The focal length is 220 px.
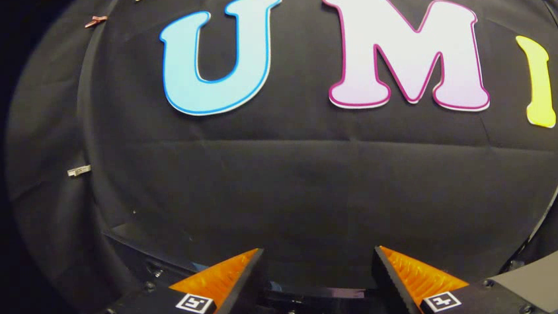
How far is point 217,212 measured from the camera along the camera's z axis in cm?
54.1

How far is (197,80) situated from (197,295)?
49.0 cm

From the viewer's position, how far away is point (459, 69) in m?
0.293

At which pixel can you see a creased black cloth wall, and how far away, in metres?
[316, 181], 0.448 metres

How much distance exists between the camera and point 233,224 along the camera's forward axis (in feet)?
1.772

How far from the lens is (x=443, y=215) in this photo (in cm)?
38.7

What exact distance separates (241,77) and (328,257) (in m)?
0.540

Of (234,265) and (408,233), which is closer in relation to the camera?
(234,265)

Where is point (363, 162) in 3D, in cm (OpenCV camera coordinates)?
(16.8, 1.3, 41.1)

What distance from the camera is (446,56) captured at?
294 millimetres

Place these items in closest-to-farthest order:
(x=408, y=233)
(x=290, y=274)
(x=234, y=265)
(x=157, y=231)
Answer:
1. (x=234, y=265)
2. (x=408, y=233)
3. (x=290, y=274)
4. (x=157, y=231)

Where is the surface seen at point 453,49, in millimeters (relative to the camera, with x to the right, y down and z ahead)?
(342, -267, 282)

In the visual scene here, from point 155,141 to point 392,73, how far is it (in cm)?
60.4

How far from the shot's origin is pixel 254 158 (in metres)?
0.469

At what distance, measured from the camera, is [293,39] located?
1.233 ft

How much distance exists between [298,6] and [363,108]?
0.957 feet

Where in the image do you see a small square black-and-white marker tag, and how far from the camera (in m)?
(194,303), 0.066 m

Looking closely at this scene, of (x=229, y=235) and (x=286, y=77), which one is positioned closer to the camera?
(x=286, y=77)

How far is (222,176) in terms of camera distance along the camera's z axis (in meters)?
0.504
